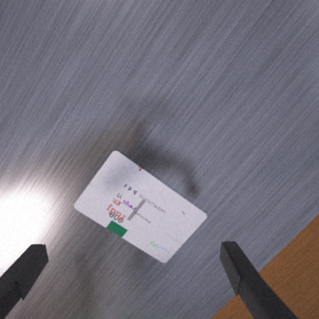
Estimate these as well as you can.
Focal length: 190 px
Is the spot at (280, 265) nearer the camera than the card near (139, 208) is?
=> no
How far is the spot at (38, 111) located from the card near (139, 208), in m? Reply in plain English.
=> The distance of the spot at (38, 111) from the card near (139, 208) is about 0.094 meters.
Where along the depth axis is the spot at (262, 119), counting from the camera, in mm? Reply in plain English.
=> The estimated depth of the spot at (262, 119) from the camera is 132 millimeters.
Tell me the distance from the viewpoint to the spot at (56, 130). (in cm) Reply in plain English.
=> The estimated depth of the spot at (56, 130) from the camera is 12.5 centimeters.
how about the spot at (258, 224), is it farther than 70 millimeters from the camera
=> yes
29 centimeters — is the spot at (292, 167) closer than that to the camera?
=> yes
